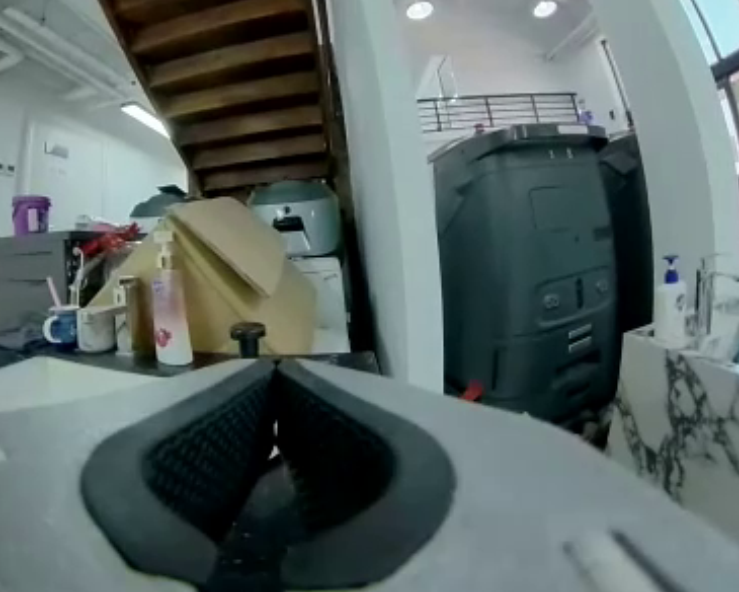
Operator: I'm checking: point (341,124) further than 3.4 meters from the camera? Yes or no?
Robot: no
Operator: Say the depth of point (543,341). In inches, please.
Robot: ~35 inches
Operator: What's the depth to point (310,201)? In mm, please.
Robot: ~1539 millimeters
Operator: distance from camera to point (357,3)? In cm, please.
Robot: ~71 centimeters
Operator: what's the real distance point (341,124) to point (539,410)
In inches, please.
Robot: ~86 inches
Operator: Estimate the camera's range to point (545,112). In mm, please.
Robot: ~4846 millimeters
